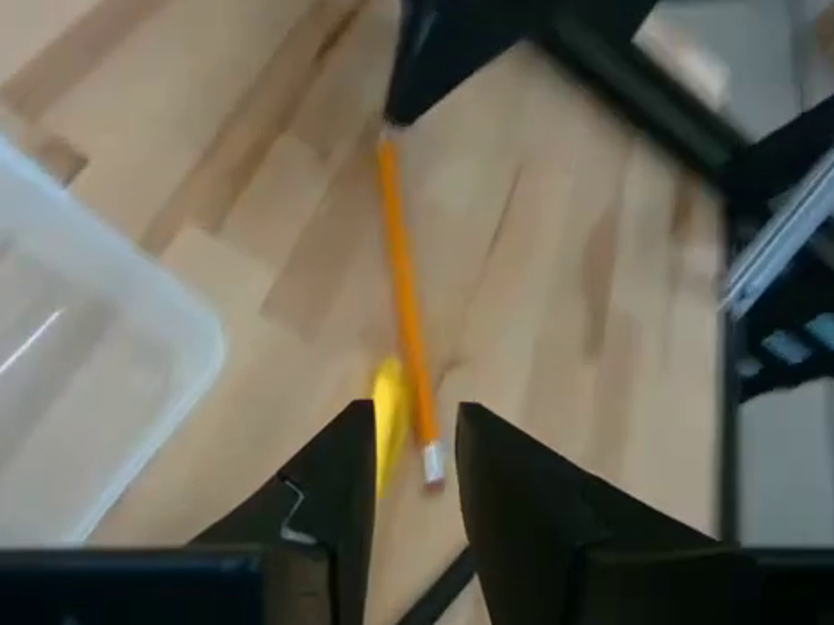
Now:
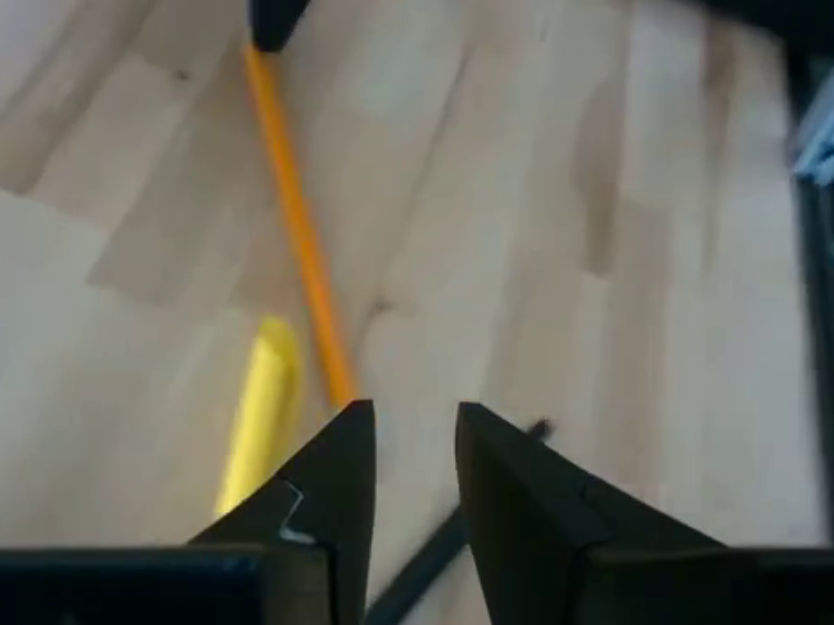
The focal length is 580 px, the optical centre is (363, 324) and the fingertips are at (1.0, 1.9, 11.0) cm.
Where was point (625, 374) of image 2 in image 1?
[603, 439]
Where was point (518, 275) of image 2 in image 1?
[541, 354]
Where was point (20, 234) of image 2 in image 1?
[213, 268]
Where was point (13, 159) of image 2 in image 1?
[206, 205]
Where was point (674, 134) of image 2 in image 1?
[648, 257]
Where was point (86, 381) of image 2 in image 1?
[259, 392]
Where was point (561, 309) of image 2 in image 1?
[566, 384]
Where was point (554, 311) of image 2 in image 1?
[561, 385]
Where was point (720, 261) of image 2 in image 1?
[670, 365]
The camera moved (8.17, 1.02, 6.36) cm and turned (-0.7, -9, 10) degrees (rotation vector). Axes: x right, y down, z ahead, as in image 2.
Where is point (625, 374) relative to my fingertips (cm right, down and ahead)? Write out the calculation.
Match in image 1: (603, 439)
Lens distortion: small
Corrected for the turn = (603, 439) rotated by (0.7, 9, -10) degrees = (735, 386)
Parallax in x = 735 - 625 = 110 px
Pixels from centre = 735 - 363 = 372 px
Depth = (focal length * move right - pixels from centre * move ahead) / parallax = (580 * 8.17 - 372 * 6.36) / 110 = (4738.6 - 2365.92) / 110 = 2372.68 / 110 = 21.6 cm
Right of the camera = (x - centre x) * depth / focal length = (625 - 363) * 21.6 / 580 = 9.8 cm
Down from the camera = (y - centre y) * depth / focal length = (374 - 324) * 21.6 / 580 = 1.9 cm
Offset = (right, down, depth) - fingertips = (9.8, 1.9, 21.6) - (1.0, 1.9, 11.0) = (8.8, 0.0, 10.6) cm
Between the fingers? no
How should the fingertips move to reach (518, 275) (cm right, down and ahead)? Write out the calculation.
Match in image 1: (541, 354)
Lens distortion: small
Corrected for the turn = (541, 354) rotated by (0.7, 9, -10) degrees = (648, 307)
Parallax in x = 648 - 518 = 130 px
Pixels from centre = 648 - 363 = 285 px
Depth = (focal length * move right - pixels from centre * move ahead) / parallax = (580 * 8.17 - 285 * 6.36) / 130 = (4738.6 - 1812.6) / 130 = 2926 / 130 = 22.5 cm
Right of the camera = (x - centre x) * depth / focal length = (518 - 363) * 22.5 / 580 = 6.0 cm
Down from the camera = (y - centre y) * depth / focal length = (275 - 324) * 22.5 / 580 = -1.9 cm
Offset = (right, down, depth) - fingertips = (6.0, -1.9, 22.5) - (1.0, 1.9, 11.0) = (5.0, -3.8, 11.5) cm
Between the fingers? no
